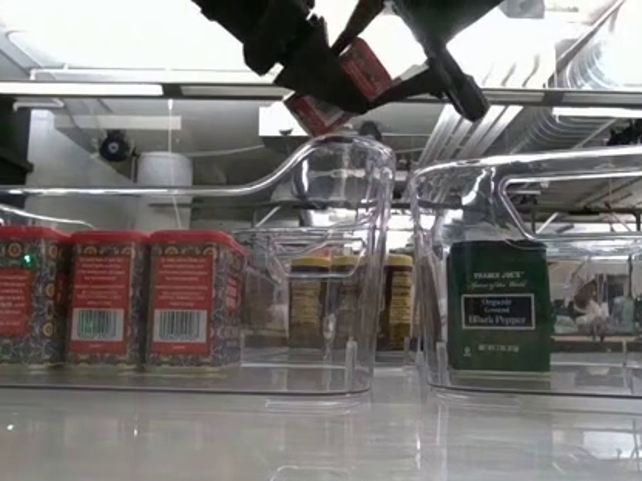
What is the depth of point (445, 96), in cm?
47.2
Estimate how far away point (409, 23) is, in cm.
41.7
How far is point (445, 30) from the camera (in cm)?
39.7
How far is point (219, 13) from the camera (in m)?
0.391
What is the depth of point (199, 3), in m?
0.394
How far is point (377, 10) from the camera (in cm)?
39.0
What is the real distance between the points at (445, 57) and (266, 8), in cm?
17.1
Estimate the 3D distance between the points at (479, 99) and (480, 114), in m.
0.013
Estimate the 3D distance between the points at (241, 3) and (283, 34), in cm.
7.8
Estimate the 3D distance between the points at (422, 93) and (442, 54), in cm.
3.9
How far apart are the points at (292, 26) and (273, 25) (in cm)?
1.2
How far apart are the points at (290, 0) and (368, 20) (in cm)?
9.3
